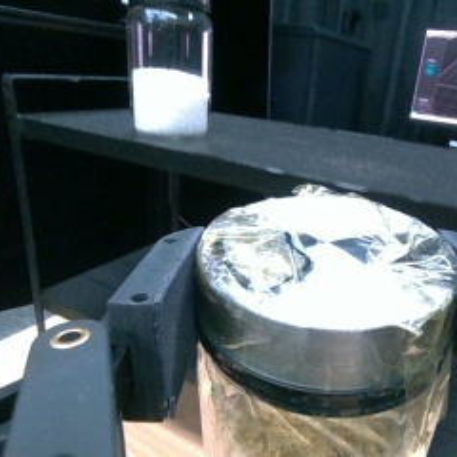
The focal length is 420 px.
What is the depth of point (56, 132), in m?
0.33
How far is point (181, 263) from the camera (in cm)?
8.3
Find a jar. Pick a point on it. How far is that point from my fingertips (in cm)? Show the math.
Where the fingertips would meet: pixel (316, 252), depth ≈ 11.2 cm
Jar: pixel (170, 33), depth ≈ 27.9 cm
Forward = object depth - fingertip depth = 27.9 - 11.2 = 16.7 cm
Right of the fingertips ≈ -8.5 cm
Down from the fingertips ≈ -13.9 cm
Total distance = sqrt(forward^2 + right^2 + down^2) = sqrt(16.7^2 + (-8.5)^2 + (-13.9)^2) = 23.3 cm
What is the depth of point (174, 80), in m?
0.29
